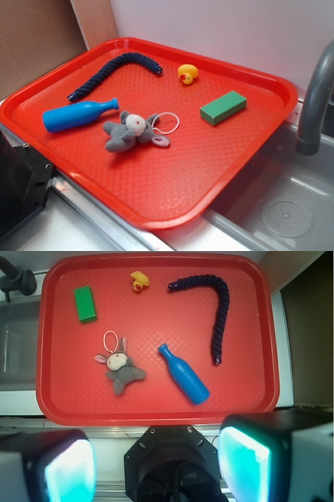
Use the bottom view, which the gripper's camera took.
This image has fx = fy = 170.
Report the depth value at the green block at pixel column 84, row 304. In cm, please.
29.7
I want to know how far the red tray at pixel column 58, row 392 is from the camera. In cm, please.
29.2
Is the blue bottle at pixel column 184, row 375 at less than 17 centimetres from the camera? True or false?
False
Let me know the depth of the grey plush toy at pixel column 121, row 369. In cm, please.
28.5
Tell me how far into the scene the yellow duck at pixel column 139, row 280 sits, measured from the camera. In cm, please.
29.8
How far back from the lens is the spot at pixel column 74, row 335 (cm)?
29.9
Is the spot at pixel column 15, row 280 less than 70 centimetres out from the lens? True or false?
True
